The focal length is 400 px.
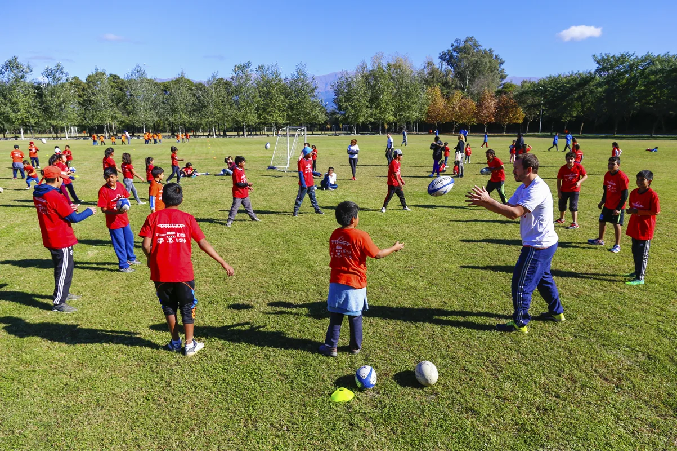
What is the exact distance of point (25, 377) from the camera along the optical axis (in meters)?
5.08

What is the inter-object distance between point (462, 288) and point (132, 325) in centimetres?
586

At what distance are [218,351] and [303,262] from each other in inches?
151

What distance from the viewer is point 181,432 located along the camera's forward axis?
165 inches

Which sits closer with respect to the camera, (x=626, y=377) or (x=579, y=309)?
(x=626, y=377)

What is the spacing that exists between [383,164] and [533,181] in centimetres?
2433

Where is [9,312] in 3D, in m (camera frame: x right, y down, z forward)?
(-5.64, 1.49, 6.87)

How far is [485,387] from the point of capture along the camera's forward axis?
15.8 feet

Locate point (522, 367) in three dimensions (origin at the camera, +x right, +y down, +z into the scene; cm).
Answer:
(239, 184, 518)

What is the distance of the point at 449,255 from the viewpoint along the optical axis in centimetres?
969

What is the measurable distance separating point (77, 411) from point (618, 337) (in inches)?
281

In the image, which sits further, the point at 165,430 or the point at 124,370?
the point at 124,370

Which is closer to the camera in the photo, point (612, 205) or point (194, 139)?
point (612, 205)

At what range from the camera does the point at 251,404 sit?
458 cm

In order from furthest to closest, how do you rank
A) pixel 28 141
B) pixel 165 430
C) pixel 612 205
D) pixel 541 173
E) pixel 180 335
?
pixel 28 141 → pixel 541 173 → pixel 612 205 → pixel 180 335 → pixel 165 430

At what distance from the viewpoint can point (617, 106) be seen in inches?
2736

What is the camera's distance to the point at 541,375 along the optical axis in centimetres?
501

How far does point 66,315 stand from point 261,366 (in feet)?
12.7

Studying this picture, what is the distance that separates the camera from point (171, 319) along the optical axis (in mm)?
5367

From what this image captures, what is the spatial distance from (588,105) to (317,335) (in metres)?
85.6

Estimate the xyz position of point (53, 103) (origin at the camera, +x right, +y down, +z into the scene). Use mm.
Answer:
(-52182, -22283, 73125)

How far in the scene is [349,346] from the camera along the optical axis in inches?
220

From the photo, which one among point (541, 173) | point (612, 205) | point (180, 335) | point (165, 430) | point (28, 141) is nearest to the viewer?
point (165, 430)
